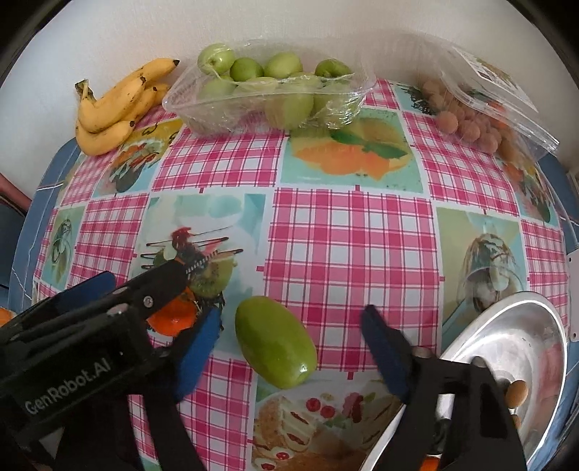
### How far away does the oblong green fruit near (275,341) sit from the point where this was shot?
about 10.3 centimetres

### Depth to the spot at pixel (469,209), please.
about 14.2 centimetres

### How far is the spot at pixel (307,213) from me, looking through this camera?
about 15.6 centimetres

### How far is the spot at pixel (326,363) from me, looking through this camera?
about 12.5 centimetres

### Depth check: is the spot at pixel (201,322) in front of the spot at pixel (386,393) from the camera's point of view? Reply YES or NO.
YES

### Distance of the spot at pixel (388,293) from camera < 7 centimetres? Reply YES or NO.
NO

